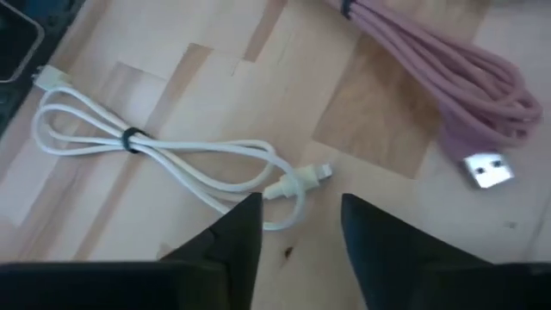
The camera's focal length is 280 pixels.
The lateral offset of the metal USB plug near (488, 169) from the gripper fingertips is 6.9 cm to the right.
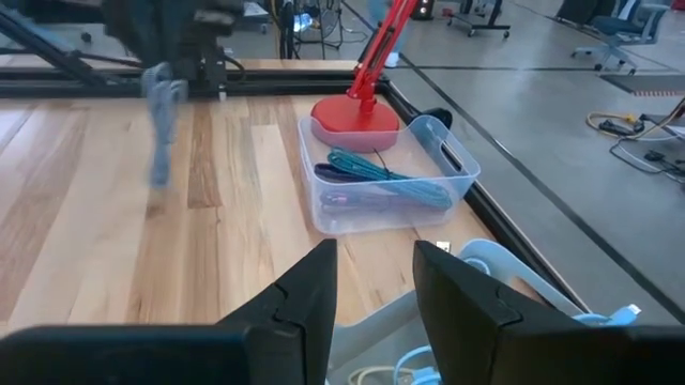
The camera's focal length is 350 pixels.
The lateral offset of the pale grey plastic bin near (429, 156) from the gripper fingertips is 10.8 cm to the right.
